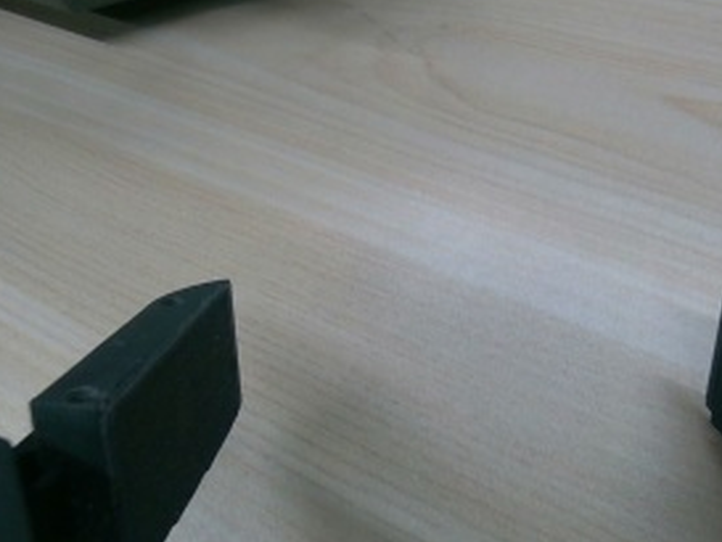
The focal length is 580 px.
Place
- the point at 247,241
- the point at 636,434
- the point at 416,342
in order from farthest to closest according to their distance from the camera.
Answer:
the point at 247,241 > the point at 416,342 > the point at 636,434

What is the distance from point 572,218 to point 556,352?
0.140 feet

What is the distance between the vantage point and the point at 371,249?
16.5 centimetres

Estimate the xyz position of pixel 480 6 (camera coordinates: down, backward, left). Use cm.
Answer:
(-10.3, -22.1, -4.7)

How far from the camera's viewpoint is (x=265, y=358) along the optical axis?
15.2cm

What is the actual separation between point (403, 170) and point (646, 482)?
0.110m

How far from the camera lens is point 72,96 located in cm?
23.5

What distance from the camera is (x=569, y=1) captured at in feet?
0.697

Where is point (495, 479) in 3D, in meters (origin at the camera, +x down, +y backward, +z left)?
(0.046, -0.123, -0.030)

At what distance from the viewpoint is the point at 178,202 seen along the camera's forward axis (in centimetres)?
19.0

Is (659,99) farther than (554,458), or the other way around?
(659,99)

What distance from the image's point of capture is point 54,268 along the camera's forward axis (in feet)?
0.603

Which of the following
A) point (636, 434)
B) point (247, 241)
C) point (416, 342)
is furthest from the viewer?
point (247, 241)

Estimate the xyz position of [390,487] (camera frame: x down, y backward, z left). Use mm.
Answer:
(48, -127, -7)

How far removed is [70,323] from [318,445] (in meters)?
0.084

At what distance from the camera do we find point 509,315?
0.475 feet

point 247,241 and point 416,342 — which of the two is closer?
point 416,342

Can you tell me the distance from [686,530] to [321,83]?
0.178m

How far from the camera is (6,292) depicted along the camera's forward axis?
0.182m

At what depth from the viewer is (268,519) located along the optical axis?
129 millimetres

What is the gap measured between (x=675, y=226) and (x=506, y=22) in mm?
107

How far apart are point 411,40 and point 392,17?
1.9cm
